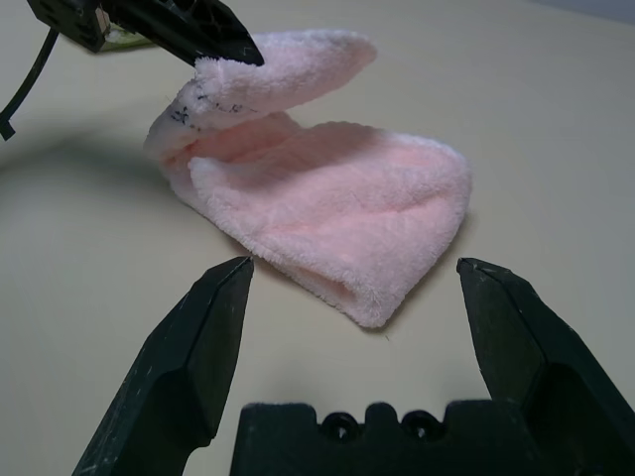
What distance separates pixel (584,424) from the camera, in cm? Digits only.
7

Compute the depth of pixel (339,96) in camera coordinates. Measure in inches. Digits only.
15

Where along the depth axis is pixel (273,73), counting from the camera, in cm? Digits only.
20

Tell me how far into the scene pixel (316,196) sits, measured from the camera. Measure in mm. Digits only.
229

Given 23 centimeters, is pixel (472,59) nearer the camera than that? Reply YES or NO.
NO

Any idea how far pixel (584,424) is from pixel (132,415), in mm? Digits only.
82

